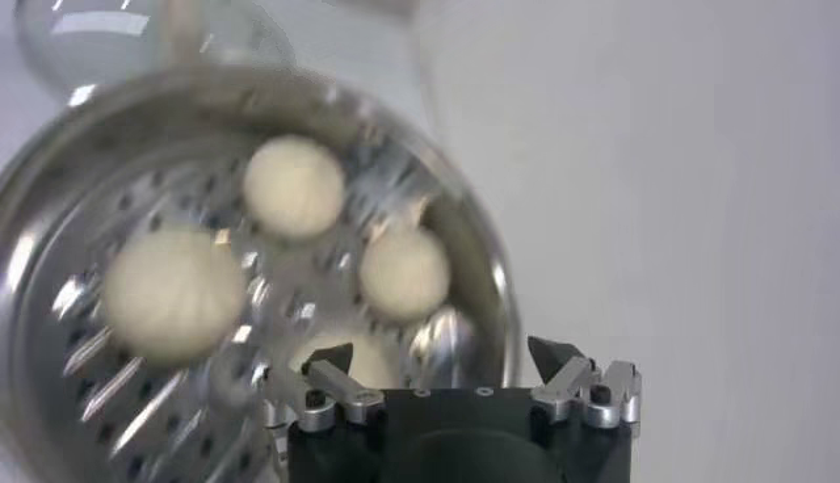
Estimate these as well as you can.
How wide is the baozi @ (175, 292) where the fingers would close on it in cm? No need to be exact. around 7 cm
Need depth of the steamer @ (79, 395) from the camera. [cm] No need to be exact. around 22 cm
